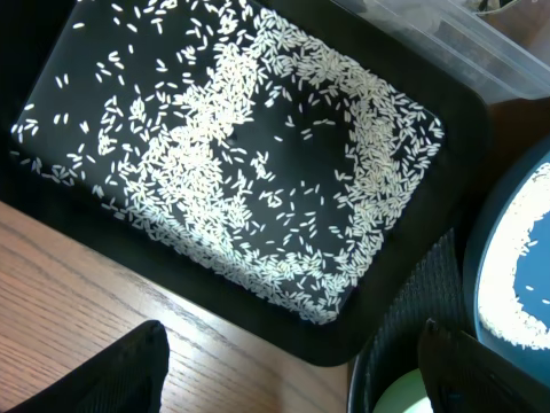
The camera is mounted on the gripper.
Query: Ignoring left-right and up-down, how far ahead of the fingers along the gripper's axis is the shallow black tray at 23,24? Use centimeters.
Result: 16.6 cm
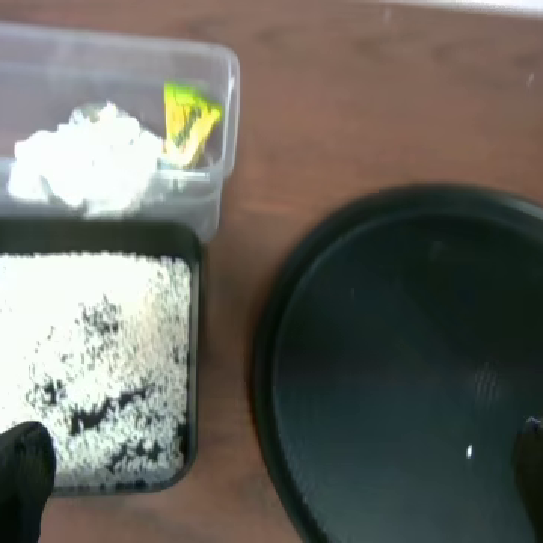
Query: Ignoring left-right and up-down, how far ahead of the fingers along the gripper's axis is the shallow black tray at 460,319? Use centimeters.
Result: 27.2 cm
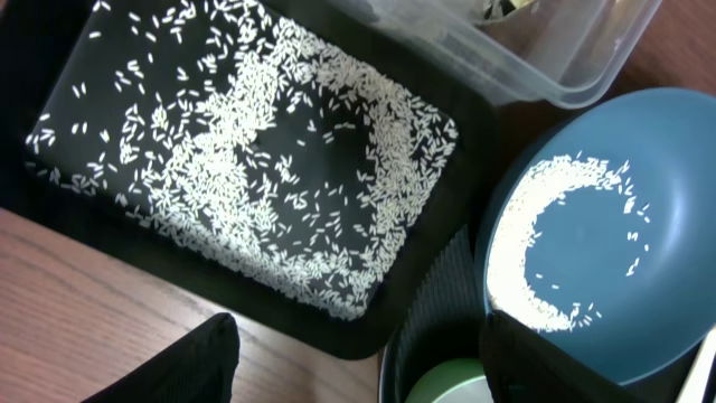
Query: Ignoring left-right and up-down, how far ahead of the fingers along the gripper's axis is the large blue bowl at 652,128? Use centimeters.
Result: 16.5 cm
